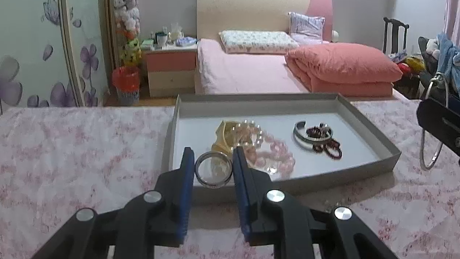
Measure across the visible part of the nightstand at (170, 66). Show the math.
True size ≈ 46.0 cm
Edge pixels: (169, 45), (172, 96)
Size in pixels = √((172 - 169)² + (96 - 45)²) = 51 px
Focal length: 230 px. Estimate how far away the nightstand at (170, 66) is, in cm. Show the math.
Depth = focal length · true size / size in pixels = 230 · 46.0 / 51 = 207.5 cm
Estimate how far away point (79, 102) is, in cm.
140.3
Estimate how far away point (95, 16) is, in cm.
163.3
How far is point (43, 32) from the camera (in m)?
0.960
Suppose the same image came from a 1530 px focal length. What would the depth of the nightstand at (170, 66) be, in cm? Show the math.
Depth = focal length · true size / size in pixels = 1530 · 46.0 / 51 = 1380.0 cm
